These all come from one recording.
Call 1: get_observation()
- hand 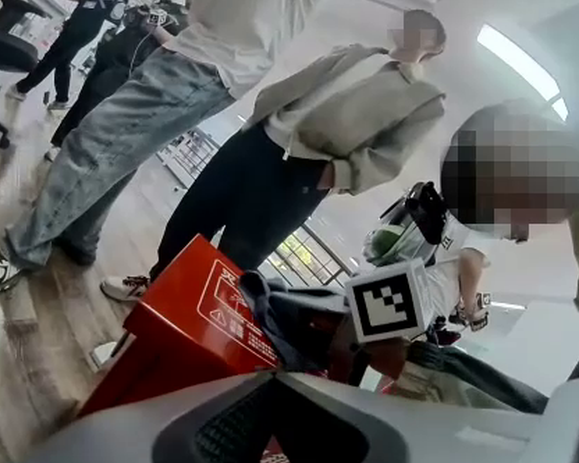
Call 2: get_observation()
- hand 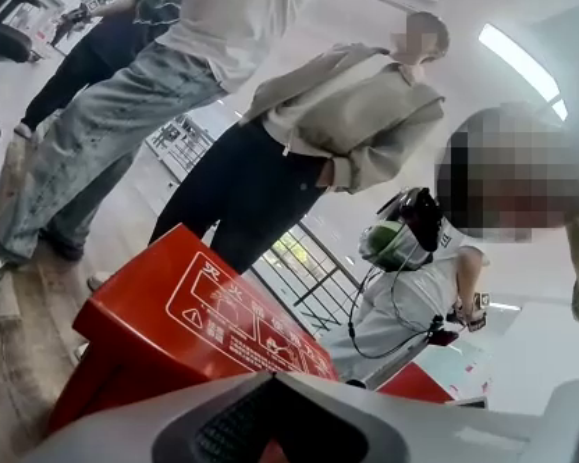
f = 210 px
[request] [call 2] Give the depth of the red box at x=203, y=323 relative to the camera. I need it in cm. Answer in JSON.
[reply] {"value_cm": 14.6}
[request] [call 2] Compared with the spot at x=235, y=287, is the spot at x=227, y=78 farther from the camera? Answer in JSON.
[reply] {"value": true}
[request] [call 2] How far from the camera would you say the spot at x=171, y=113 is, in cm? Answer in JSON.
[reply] {"value_cm": 50.6}
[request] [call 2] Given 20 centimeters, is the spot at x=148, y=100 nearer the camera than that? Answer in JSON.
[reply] {"value": false}
